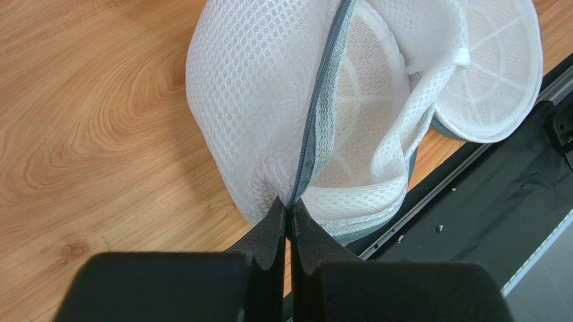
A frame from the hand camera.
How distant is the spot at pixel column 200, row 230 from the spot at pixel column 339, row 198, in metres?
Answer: 0.104m.
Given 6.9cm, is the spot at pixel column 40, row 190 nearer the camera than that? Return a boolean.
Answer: False
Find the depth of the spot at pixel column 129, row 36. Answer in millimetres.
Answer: 183mm.
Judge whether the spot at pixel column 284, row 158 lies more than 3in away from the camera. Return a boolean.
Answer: True
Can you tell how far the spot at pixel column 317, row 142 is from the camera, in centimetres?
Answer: 12.9cm.
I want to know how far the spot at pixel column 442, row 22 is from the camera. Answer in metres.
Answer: 0.177m.
